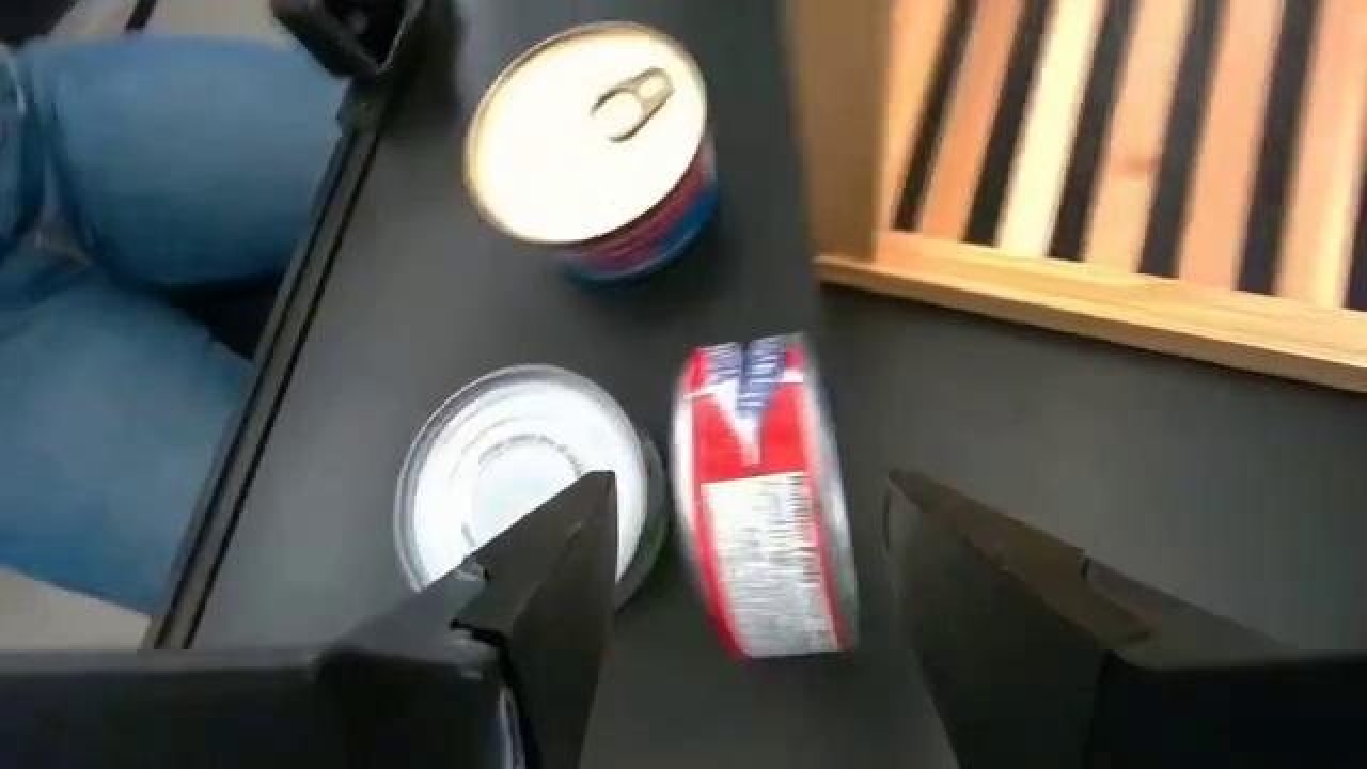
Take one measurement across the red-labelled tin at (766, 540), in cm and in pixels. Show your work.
True size ≈ 7.5 cm
Edge pixels: (733, 342), (785, 654)
Apparent size = √((785 − 733)² + (654 − 342)²) = 316 px
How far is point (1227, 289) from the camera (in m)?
0.22
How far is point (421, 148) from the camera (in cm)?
32.0
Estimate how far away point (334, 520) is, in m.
0.28
